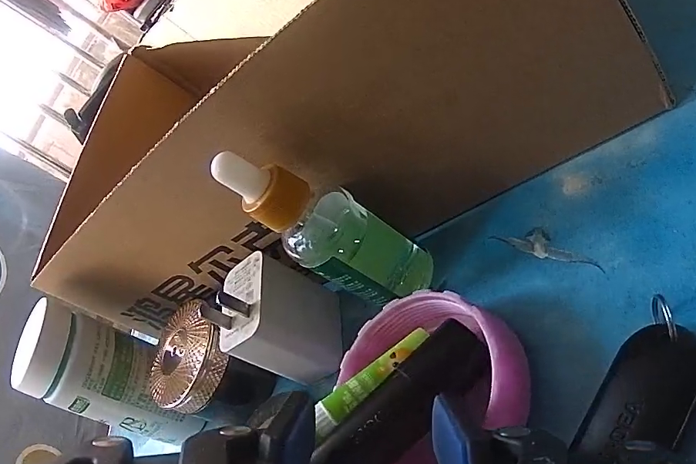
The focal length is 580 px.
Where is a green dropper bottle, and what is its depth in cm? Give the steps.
Location: (331, 235)
Edges: (294, 258), (345, 190)
Apparent size = sqrt((345 - 294)^2 + (258 - 190)^2) = 85 px
Physical size: about 3.3 cm
Distance from the camera = focal length * physical size / apparent size = 580 * 3.3 / 85 = 22.5 cm
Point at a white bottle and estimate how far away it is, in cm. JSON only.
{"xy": [86, 368], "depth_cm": 28.6}
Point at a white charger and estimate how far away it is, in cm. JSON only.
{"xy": [284, 329], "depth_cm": 25.1}
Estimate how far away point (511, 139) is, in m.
0.218
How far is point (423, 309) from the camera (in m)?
0.205
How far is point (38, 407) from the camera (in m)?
1.252
